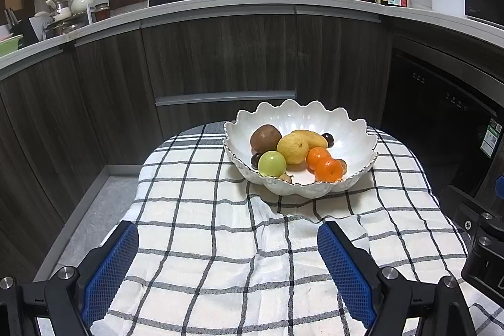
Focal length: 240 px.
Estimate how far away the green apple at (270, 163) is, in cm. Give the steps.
Actual span ≈ 4.7 cm
Edges: (258, 162), (286, 166)
Span in the image = √((286 − 258)² + (166 − 162)²) = 28 px
Depth = focal length × actual span / span in the image = 240 × 4.7 / 28 = 40.3 cm
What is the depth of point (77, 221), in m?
0.952
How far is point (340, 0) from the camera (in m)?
0.669
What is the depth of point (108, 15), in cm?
116.7
